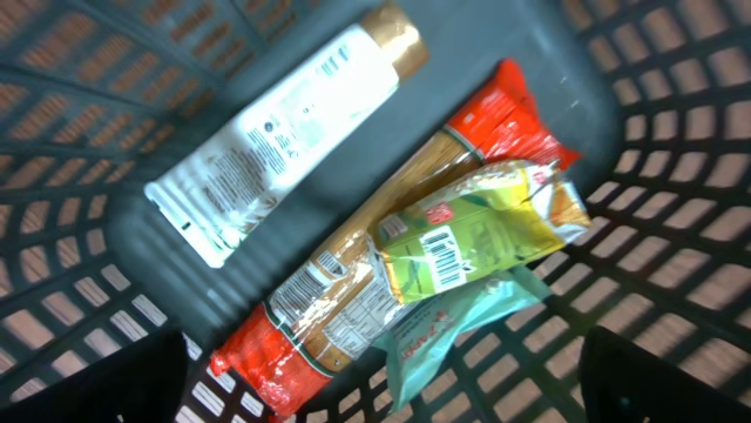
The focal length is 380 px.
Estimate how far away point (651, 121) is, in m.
0.262
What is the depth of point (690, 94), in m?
0.229
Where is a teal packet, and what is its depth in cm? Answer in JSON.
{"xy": [452, 313], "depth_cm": 24.9}
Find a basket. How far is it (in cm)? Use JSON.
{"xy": [132, 72], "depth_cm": 18.2}
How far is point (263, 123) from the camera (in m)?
0.253
